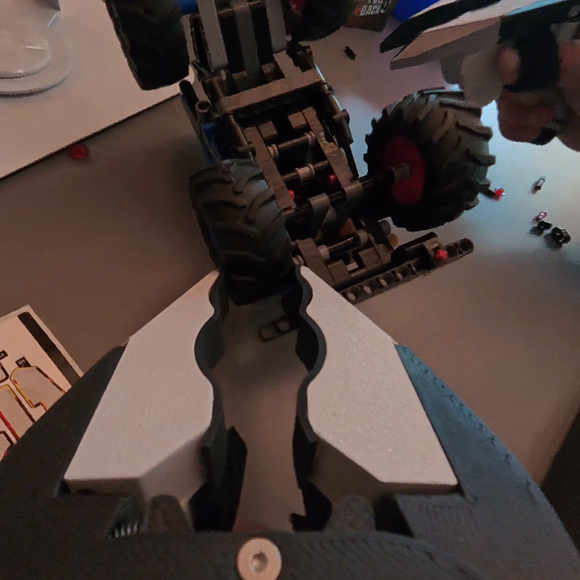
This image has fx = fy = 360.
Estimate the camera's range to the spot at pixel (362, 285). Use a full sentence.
The distance from the camera to the spot at pixel (362, 285) is 160 millimeters.
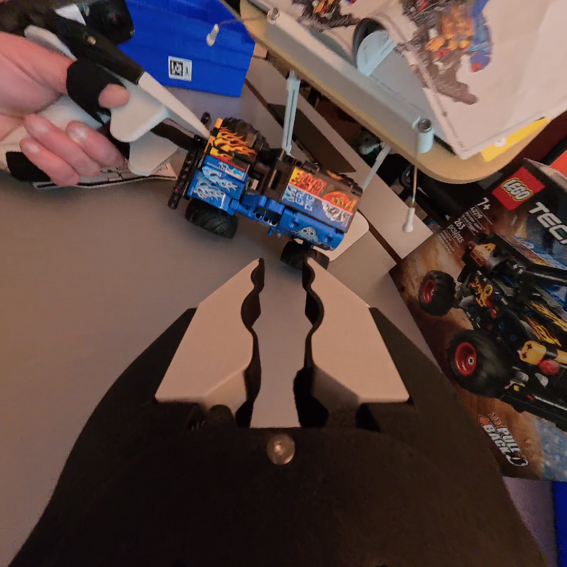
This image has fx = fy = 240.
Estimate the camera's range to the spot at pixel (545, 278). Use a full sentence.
The distance from the camera to the spot at pixel (545, 278) is 214 millimeters.
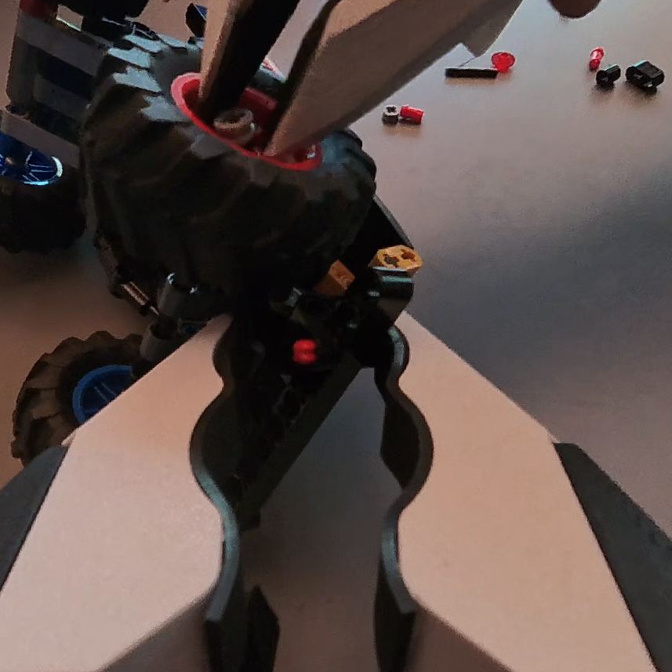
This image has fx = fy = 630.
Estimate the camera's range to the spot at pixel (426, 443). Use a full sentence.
The distance from the camera to the spot at pixel (426, 443) is 93 millimeters.
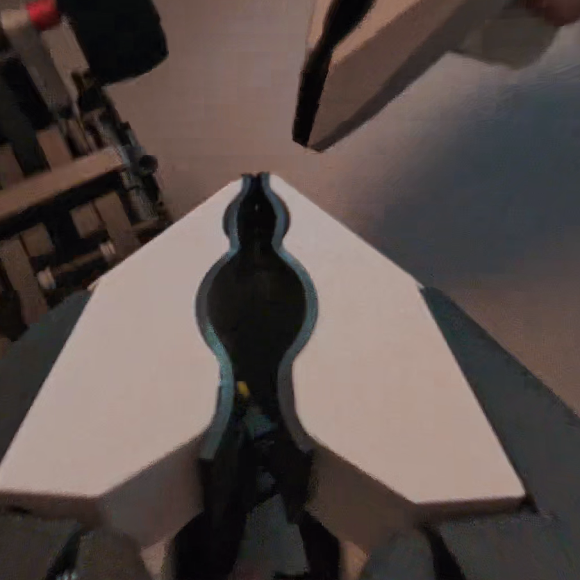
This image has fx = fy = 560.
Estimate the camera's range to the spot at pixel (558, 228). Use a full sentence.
The distance from the camera to the spot at pixel (558, 228) is 215 millimeters.
